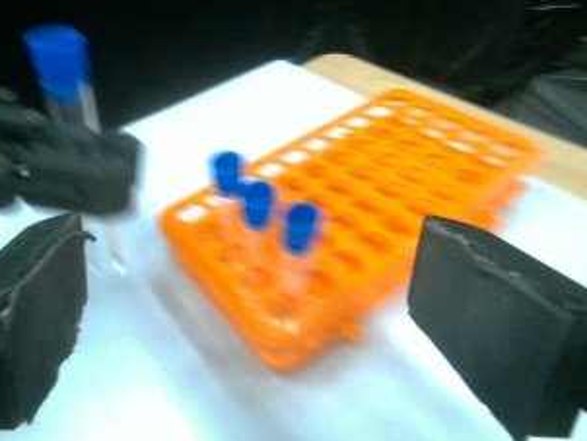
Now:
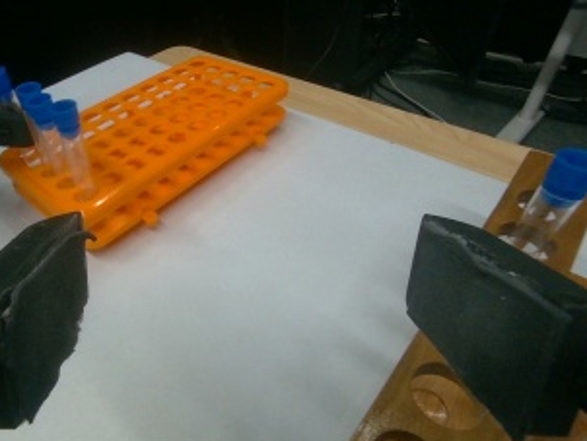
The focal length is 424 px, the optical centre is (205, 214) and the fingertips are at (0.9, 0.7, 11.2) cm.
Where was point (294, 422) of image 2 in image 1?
out of view
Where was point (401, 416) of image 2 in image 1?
out of view
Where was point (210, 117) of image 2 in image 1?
[438, 194]
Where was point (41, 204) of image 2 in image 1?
[209, 291]
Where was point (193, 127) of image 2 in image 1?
[417, 208]
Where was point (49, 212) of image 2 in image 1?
[221, 302]
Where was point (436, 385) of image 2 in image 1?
out of view
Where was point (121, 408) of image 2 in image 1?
out of view
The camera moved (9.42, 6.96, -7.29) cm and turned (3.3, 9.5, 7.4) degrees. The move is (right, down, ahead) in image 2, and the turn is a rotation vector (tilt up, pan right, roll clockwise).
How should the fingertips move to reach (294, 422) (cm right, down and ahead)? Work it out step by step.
In image 1: out of view, so can't triangulate
Depth by eye: about 21.7 cm
Right of the camera = (x - centre x) * depth / focal length = (294 - 205) * 21.7 / 424 = 4.6 cm
Down from the camera = (y - centre y) * depth / focal length = (422 - 214) * 21.7 / 424 = 10.6 cm
From the fingertips = (right, down, depth) - fingertips = (4.6, 10.6, 21.7) - (0.9, 0.7, 11.2) = (3.7, 9.9, 10.5) cm
Between the fingers? no
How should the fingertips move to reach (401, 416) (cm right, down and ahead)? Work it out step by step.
In image 1: out of view, so can't triangulate
Depth by eye: about 13.4 cm
Right of the camera: about 6.3 cm
Down from the camera: about 6.5 cm
From the fingertips = (right, down, depth) - fingertips = (6.3, 6.5, 13.4) - (0.9, 0.7, 11.2) = (5.4, 5.8, 2.2) cm
Between the fingers? no
